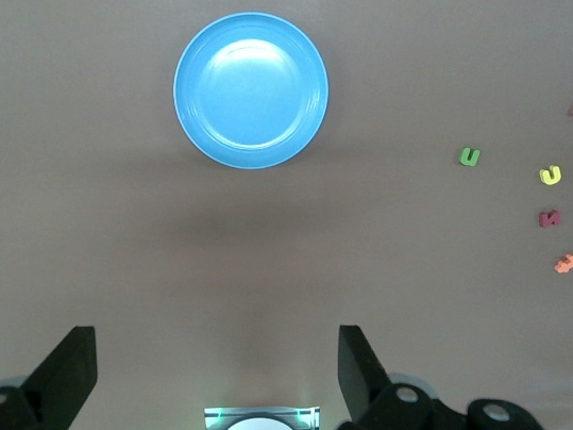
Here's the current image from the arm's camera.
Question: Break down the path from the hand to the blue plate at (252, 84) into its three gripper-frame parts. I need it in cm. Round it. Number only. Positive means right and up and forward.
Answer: (2, 15, 39)

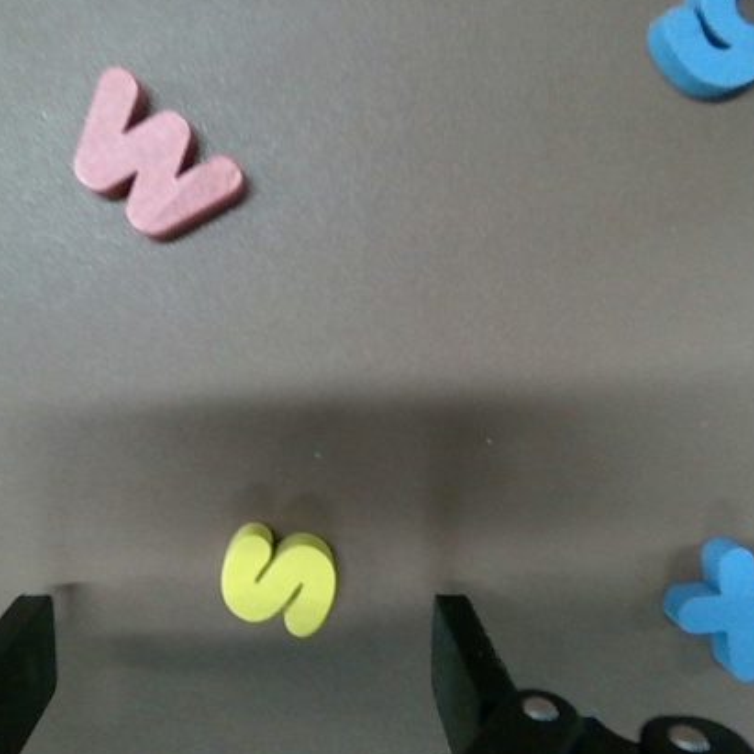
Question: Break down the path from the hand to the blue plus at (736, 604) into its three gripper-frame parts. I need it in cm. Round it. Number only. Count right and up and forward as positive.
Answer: (11, 1, -1)

